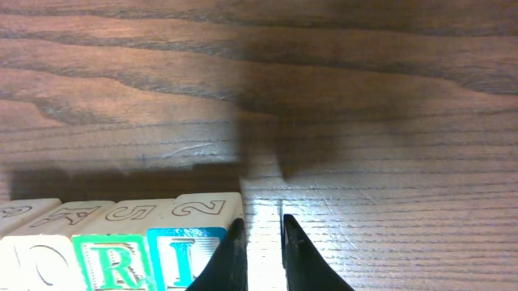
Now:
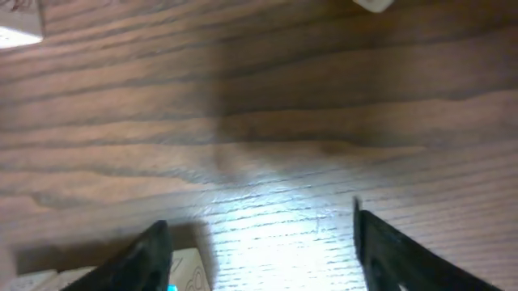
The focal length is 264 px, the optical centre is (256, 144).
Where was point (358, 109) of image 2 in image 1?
[481, 42]
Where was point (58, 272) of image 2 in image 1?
[63, 201]
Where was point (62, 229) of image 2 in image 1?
[71, 149]
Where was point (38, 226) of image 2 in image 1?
[40, 143]
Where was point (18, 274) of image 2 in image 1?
[12, 197]
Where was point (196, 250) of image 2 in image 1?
[238, 193]
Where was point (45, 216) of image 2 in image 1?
[51, 131]
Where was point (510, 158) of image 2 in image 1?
out of view
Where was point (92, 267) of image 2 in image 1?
[105, 200]
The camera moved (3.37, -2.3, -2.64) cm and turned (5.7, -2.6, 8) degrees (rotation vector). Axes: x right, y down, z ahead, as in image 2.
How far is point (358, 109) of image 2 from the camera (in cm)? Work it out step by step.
In image 1: (481, 42)
Lens distortion: small
Corrected for the turn = (481, 42) rotated by (-5.7, 2.6, -8) degrees = (478, 37)
Parallax in x = 478 - 358 = 120 px
Pixels from centre = 478 - 256 = 222 px
Depth = (focal length * move right - pixels from centre * move ahead) / parallax = (264 * 3.37 - 222 * (-2.64)) / 120 = (889.68 - (-586.08)) / 120 = 1475.76 / 120 = 12.3 cm
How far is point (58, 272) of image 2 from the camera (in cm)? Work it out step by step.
In image 1: (63, 201)
Lens distortion: small
Corrected for the turn = (63, 201) rotated by (-5.7, 2.6, -8) degrees = (87, 253)
Parallax in x = 87 - 58 = 29 px
Pixels from centre = 87 - 256 = -169 px
Depth = (focal length * move right - pixels from centre * move ahead) / parallax = (264 * 3.37 - (-169) * (-2.64)) / 29 = (889.68 - 446.16) / 29 = 443.52 / 29 = 15.3 cm
